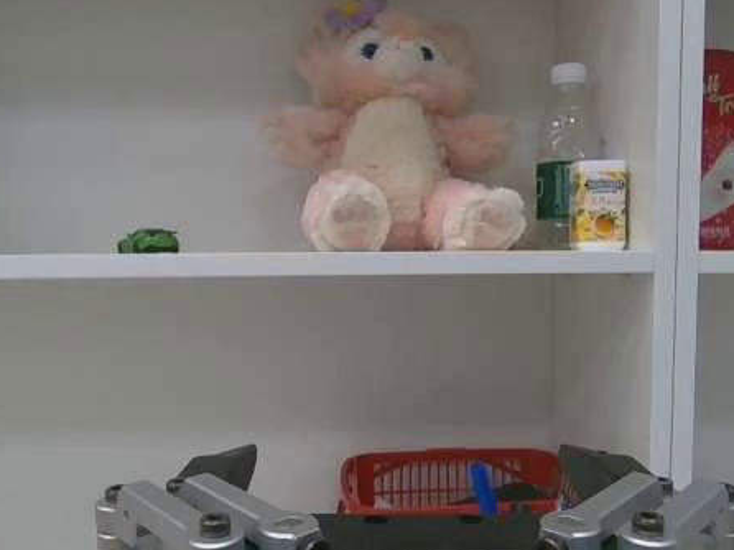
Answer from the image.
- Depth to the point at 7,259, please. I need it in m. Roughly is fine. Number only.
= 0.50
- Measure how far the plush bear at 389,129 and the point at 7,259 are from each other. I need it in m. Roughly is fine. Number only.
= 0.35
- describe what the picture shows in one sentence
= A pink plush toy sits on a white shelf with a small green item, a clear bottle and a yellow-and-white container, while a red basket sits below behind a robot gripper.
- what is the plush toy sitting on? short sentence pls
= It is sitting on a white shelf.
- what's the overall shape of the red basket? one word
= Rectangular
